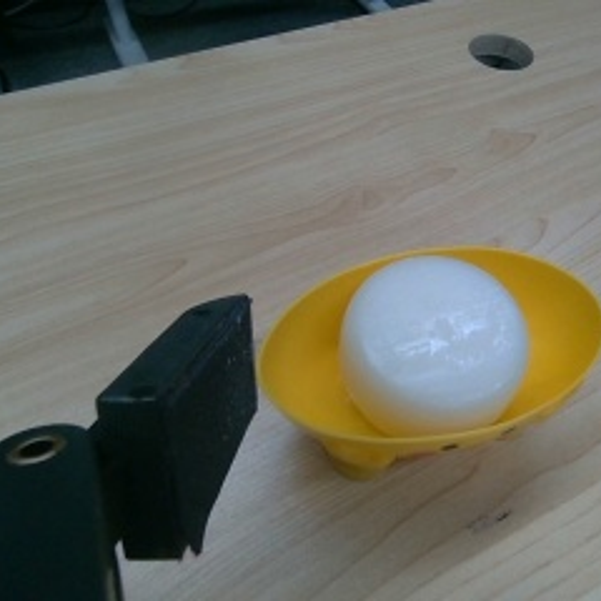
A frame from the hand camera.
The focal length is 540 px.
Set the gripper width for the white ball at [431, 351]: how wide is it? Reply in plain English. The width of the white ball at [431, 351] is 6.2 centimeters.
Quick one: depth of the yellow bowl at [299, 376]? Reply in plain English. The distance from the camera to the yellow bowl at [299, 376] is 19.5 centimeters.
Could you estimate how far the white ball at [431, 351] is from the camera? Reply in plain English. Along the camera's viewing axis, the white ball at [431, 351] is 17.5 centimeters out.
